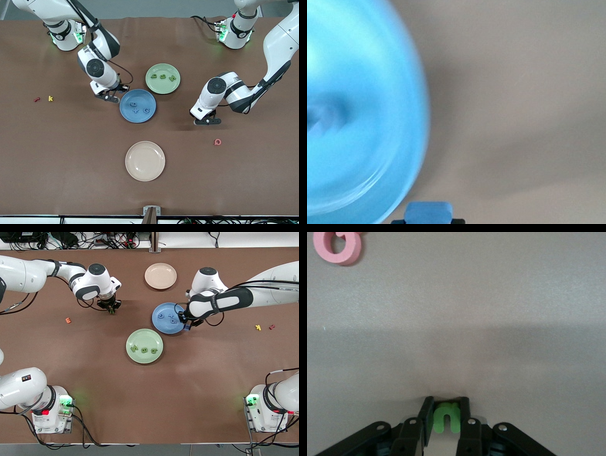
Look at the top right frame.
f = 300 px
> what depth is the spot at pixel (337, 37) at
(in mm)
About 171 millimetres from the camera.
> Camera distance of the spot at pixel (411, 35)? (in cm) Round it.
That's 18 centimetres.
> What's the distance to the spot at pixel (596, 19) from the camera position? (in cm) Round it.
Its depth is about 18 centimetres.
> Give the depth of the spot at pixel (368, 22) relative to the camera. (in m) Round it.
It's roughly 0.16 metres from the lens.
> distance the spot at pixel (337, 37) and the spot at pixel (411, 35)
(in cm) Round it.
Around 4 centimetres.
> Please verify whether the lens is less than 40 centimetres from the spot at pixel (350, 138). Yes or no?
Yes.
